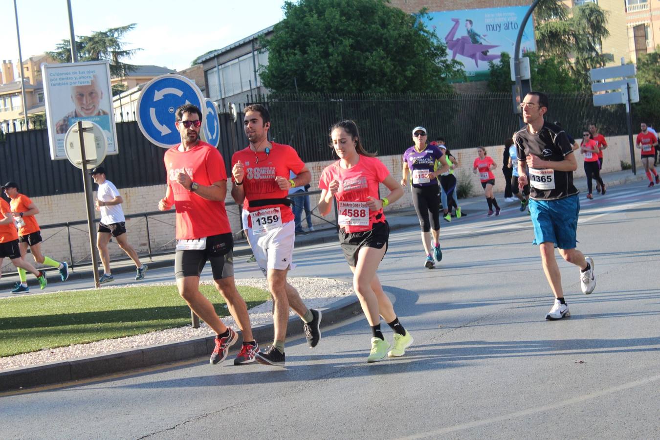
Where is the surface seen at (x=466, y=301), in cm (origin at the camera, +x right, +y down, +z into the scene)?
(146, 87, 830)

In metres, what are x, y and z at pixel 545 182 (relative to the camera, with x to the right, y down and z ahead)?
(1.92, -0.33, 6.90)

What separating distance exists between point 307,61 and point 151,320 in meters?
19.7

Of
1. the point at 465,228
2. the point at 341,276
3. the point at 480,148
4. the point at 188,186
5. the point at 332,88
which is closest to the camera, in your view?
the point at 188,186

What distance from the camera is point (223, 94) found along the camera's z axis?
40.4 m

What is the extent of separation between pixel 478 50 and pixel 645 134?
56.4 ft

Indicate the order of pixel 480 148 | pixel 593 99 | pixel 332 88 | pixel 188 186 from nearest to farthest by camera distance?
pixel 188 186 → pixel 480 148 → pixel 332 88 → pixel 593 99

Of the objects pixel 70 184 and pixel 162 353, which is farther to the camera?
pixel 70 184

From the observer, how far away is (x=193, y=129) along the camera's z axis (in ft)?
20.1

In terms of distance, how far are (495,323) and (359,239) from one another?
1713mm

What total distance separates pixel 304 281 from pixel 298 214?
353 inches

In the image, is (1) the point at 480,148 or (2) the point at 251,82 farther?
(2) the point at 251,82

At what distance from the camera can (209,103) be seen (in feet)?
36.6

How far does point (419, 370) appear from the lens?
570 cm

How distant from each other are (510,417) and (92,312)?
20.3 feet

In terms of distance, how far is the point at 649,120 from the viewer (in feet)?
142

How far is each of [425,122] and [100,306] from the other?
17.8m

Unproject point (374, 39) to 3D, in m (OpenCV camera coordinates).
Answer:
(1.57, -6.31, 27.06)

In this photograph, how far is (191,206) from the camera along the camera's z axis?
604 centimetres

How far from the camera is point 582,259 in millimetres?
7129

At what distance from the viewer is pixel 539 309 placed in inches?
293

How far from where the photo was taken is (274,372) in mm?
6027

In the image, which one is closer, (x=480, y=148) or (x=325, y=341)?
(x=325, y=341)
